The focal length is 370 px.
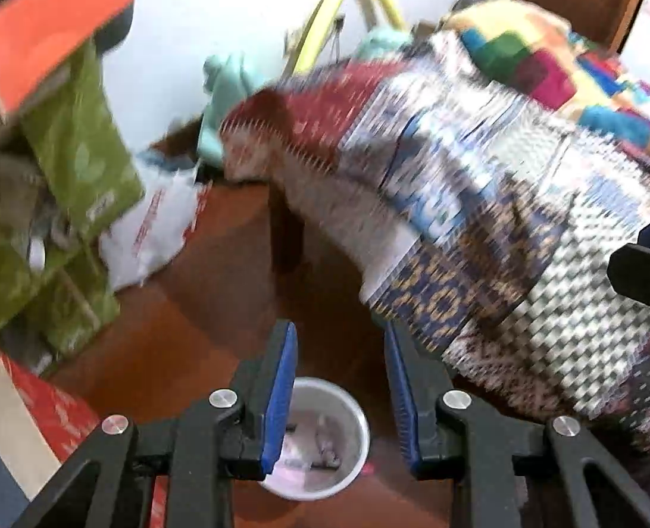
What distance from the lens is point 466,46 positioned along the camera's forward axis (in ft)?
2.414

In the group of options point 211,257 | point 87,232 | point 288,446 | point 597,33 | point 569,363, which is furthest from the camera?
point 597,33

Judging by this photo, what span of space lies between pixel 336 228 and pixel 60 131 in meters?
0.398

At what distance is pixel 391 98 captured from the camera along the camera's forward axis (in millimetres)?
414

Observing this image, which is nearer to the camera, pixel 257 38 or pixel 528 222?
pixel 528 222

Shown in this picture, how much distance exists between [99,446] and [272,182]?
0.549m

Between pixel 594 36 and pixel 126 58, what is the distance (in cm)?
299.2

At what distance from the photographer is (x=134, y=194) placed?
0.511 m

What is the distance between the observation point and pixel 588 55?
0.762m

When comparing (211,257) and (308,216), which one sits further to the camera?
(211,257)

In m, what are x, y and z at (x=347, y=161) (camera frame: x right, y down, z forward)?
(0.028, -0.128, 0.443)

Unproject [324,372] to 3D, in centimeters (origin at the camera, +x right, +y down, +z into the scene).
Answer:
(-0.2, 22.5, 73.6)

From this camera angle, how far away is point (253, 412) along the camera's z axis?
3.19 inches

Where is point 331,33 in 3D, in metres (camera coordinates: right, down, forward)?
(0.015, -0.894, 1.217)

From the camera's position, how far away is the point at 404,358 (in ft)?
0.324

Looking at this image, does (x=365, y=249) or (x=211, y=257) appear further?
(x=211, y=257)

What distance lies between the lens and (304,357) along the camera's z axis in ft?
2.467

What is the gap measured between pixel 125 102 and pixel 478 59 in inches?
36.46

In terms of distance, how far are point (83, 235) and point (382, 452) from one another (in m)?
0.648

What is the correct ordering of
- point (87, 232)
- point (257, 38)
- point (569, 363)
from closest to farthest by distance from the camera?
point (569, 363), point (87, 232), point (257, 38)

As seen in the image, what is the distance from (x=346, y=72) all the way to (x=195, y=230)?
61.0cm

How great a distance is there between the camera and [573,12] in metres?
1.781

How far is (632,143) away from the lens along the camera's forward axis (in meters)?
0.536
